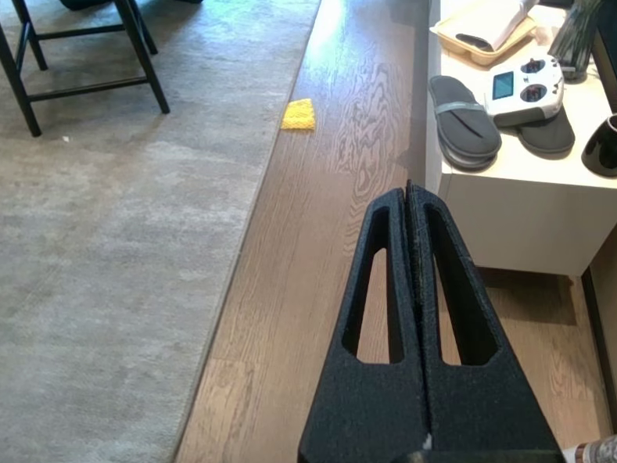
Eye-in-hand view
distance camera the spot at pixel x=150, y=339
121 centimeters
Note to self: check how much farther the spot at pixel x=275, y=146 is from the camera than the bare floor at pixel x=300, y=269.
30 centimeters
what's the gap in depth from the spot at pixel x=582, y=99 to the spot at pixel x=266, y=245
27 centimeters
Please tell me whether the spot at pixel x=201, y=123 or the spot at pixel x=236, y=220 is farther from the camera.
The spot at pixel x=201, y=123
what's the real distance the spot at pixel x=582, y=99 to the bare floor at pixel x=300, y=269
81 centimeters
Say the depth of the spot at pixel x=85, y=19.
212 centimeters
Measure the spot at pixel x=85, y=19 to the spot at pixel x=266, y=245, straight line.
142 centimeters
